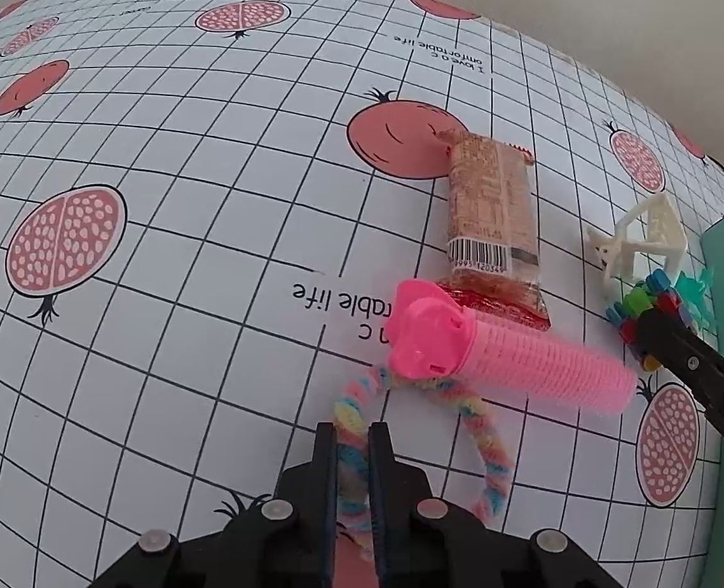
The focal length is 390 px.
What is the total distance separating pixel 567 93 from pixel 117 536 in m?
0.390

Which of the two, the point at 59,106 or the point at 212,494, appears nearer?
the point at 212,494

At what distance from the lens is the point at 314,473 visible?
0.284 feet

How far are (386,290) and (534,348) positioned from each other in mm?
61

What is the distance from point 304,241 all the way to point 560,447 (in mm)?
137

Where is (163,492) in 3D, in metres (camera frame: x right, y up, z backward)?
(-0.069, -0.067, -0.110)

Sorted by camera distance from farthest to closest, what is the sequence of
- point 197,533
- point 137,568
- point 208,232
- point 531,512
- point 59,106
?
point 59,106, point 208,232, point 531,512, point 197,533, point 137,568

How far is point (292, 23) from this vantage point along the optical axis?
0.232 metres

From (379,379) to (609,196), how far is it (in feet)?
0.635

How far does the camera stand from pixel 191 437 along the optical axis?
0.393ft

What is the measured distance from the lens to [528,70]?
25.6 cm

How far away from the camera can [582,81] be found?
27.1cm

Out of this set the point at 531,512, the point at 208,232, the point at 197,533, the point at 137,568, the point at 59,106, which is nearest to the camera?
the point at 137,568

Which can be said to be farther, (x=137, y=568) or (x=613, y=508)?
(x=613, y=508)

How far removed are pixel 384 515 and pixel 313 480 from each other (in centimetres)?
1.9

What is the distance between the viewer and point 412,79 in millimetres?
218

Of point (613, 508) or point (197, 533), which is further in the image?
point (613, 508)

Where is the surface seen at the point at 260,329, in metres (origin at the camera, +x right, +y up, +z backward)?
(-0.037, -0.013, -0.140)

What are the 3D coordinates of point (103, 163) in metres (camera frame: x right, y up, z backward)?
(-0.130, 0.071, -0.161)

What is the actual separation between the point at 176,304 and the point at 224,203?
50 millimetres

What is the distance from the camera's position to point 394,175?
180 millimetres

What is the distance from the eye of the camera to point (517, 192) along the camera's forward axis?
156mm

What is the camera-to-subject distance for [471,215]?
147 mm
